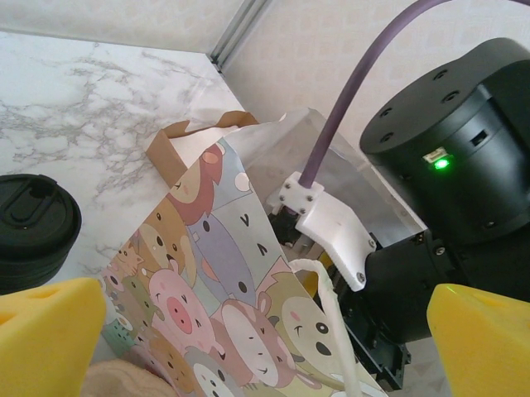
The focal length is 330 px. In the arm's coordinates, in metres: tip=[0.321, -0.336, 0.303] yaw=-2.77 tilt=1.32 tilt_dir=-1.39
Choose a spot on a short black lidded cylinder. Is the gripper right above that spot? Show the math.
Short black lidded cylinder: pixel (33, 223)
Going straight down, the gripper lands: below the picture
Offset right in the picture: about -0.085 m
Offset up in the picture: about 0.116 m
Picture right, in the arm's axes = (cos(yaw), sin(yaw)) = (cos(-2.77), sin(-2.77)) = (-0.932, -0.363)
Picture up, in the arm's axes = (-sin(yaw), cos(yaw)) = (0.363, -0.932)
Move = offset right * picture right + offset up * picture up = -0.085 * (-0.932, -0.363) + 0.116 * (0.363, -0.932) = (0.121, -0.077) m
New position = tip + move = (0.321, -0.336) + (0.121, -0.077) = (0.442, -0.413) m
Length of the move = sqrt(0.121^2 + (-0.077)^2) = 0.143 m
Lined up (within 0.02 m)? 0.143 >= 0.02, so no
